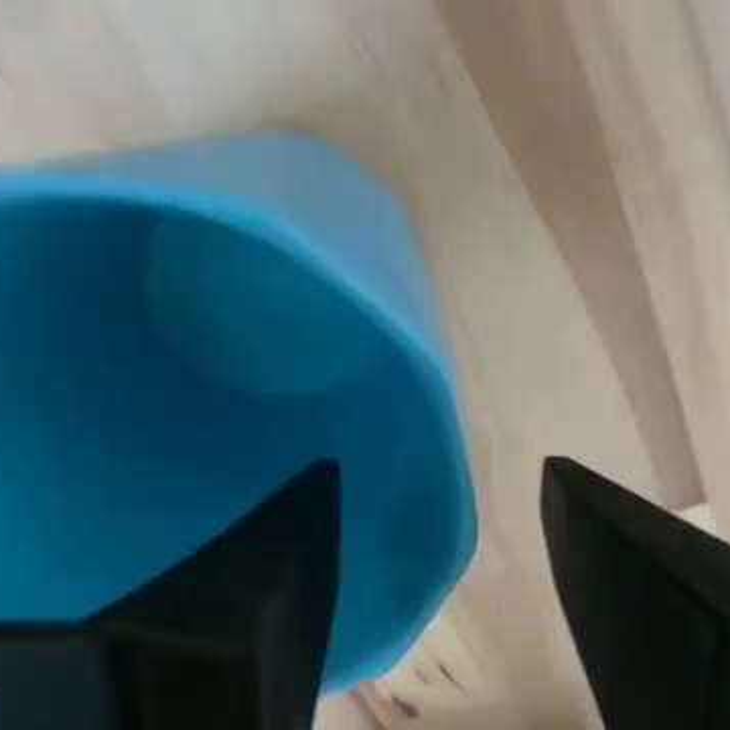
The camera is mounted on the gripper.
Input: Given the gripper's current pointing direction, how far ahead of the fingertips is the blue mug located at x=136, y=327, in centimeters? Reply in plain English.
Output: The gripper's remaining advance to be level with the blue mug located at x=136, y=327 is 5.3 cm.
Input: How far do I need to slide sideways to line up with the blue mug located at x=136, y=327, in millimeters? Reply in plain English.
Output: In the left-right direction, the blue mug located at x=136, y=327 is displaced from the claw by 70 mm left.
